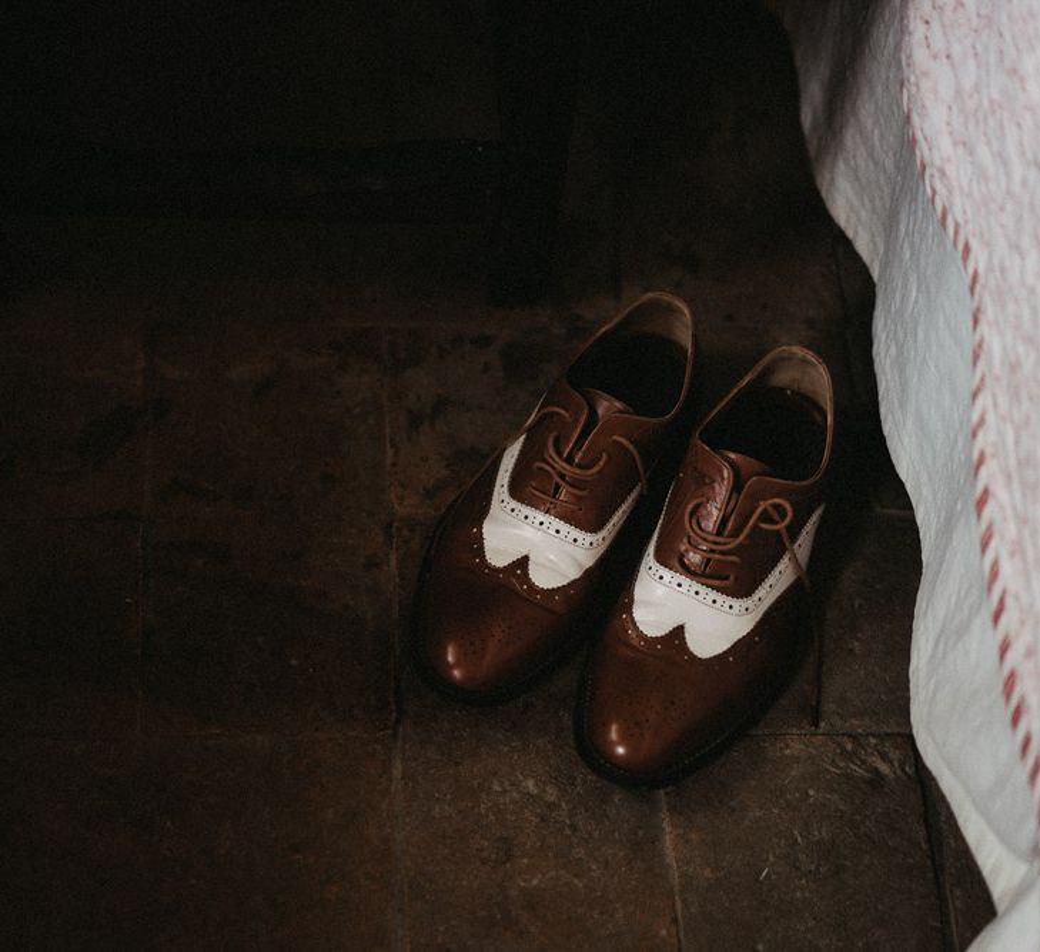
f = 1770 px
**Question:** Before the grasp: does the white leather panel at column 706, row 603 fit within a 200 millimetres grip aperture? True or false?
**Answer:** true

**Question:** How long is the brown and white brogue shoe at column 716, row 583 in actual size? Measure in mm. A rough figure will do.
**Answer:** 270 millimetres

**Question:** Determine whether the pair of brogue shoes at column 684, row 575 is narrower than 300 millimetres. True or false?
**Answer:** true

**Question:** What's the distance to the shoelace at column 728, row 544 from the camera position? Measure in mm. A rough figure will do.
**Answer:** 1018 millimetres

**Question:** Looking at the picture, what's the actual width of the brown and white brogue shoe at column 716, row 583? Measure in mm. A rough figure will do.
**Answer:** 100 millimetres

